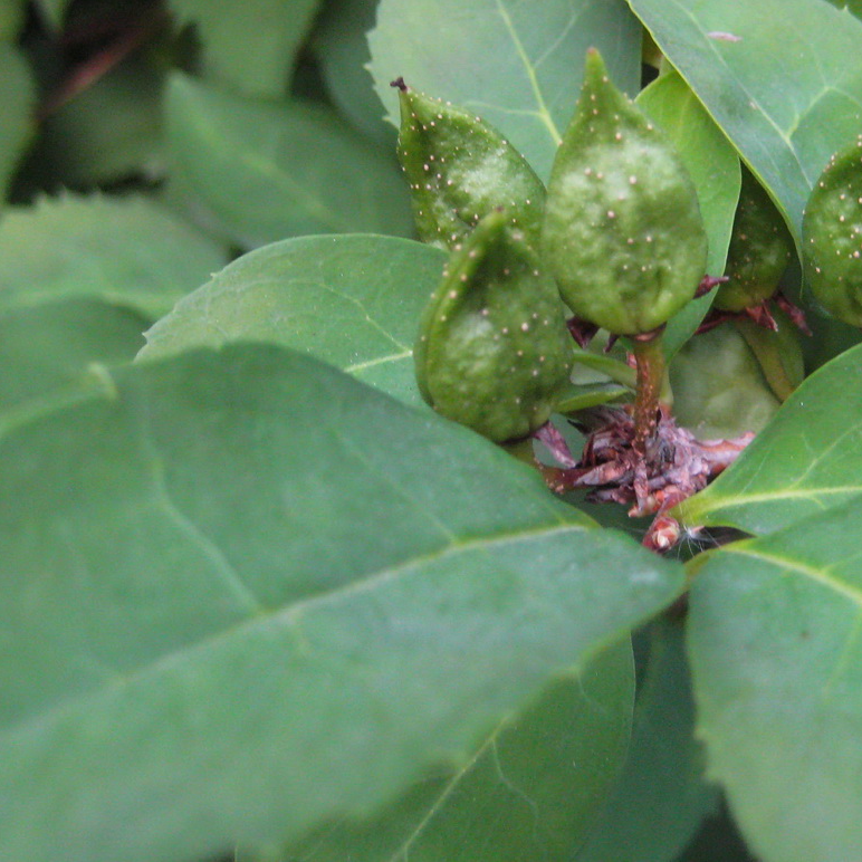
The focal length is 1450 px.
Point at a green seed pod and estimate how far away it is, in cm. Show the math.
Location: (621, 213)
Opposite edges: (594, 50), (639, 333)
Span in pixels = √((639 − 594)² + (333 − 50)²) = 287 px
Real span ≈ 1.6 cm
Distance = focal length × real span / span in pixels = 1450 × 1.6 / 287 = 8.1 cm
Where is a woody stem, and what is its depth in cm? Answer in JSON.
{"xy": [648, 385], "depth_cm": 9.0}
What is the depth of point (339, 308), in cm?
9.3
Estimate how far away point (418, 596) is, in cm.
7.1
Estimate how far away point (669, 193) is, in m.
0.081
